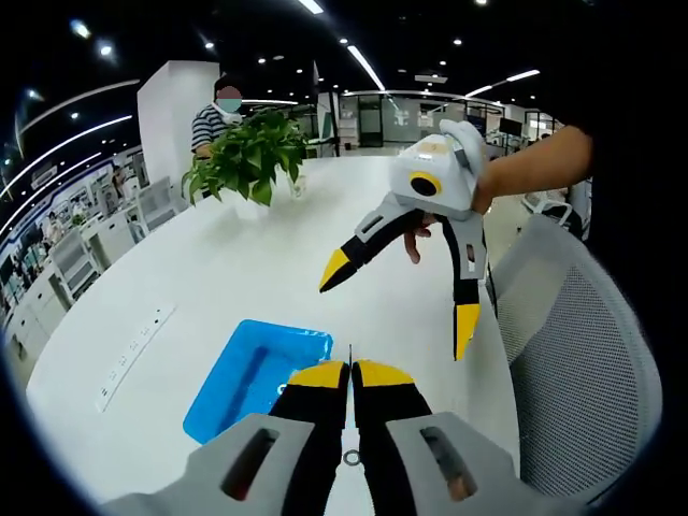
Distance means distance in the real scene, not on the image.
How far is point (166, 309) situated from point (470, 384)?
53.5 centimetres

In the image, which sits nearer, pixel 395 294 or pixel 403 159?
pixel 403 159

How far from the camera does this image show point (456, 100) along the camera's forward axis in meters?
4.62

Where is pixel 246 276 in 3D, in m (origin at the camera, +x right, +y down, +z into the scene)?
(-0.206, 0.035, 0.426)

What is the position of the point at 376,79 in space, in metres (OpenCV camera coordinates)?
(0.707, -4.538, 4.369)

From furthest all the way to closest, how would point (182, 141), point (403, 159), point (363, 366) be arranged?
point (182, 141), point (403, 159), point (363, 366)

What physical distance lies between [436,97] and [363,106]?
2.11 meters

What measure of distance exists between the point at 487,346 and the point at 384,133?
21.914 ft

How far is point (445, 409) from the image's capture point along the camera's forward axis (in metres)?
0.20

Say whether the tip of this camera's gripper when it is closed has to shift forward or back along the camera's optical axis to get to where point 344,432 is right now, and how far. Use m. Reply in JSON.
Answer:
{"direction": "forward", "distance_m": 0.070}

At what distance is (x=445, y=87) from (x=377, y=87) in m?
1.87

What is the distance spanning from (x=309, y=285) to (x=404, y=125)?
655.5 centimetres

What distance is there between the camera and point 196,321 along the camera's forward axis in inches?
12.68

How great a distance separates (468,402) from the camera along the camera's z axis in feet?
0.64

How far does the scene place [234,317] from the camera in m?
0.33

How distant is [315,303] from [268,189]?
375 millimetres

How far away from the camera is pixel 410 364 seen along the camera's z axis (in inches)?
9.93

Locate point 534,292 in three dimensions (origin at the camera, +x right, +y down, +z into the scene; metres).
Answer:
(0.287, 0.052, 0.261)

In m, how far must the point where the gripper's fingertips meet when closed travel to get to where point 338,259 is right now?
0.14

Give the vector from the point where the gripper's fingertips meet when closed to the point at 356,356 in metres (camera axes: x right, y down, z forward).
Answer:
(0.006, 0.065, 0.154)

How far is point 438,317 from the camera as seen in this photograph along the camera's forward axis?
1.022 ft

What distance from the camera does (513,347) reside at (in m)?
0.27

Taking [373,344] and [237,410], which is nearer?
[237,410]

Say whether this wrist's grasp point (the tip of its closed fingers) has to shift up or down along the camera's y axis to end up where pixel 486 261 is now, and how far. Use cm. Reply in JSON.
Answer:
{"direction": "up", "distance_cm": 5.6}

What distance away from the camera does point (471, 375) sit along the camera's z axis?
8.81 inches

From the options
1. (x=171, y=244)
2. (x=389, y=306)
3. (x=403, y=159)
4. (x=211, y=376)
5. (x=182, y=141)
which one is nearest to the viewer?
(x=403, y=159)

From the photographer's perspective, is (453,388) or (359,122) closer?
(453,388)
